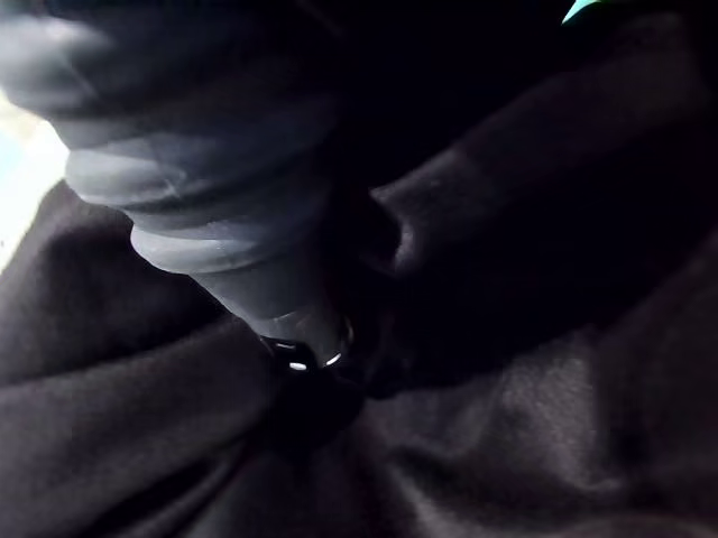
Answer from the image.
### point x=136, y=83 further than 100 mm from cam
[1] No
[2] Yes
[1] No

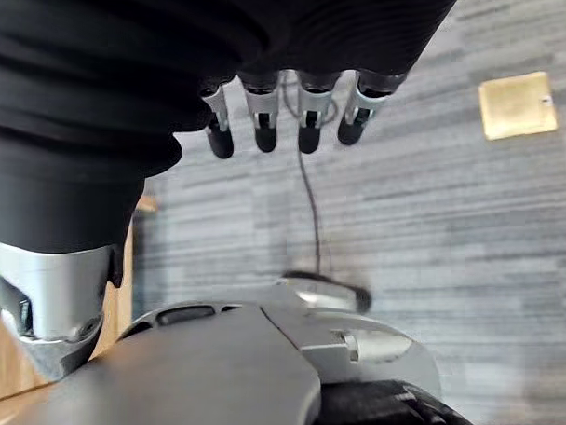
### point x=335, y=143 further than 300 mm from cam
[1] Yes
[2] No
[1] Yes

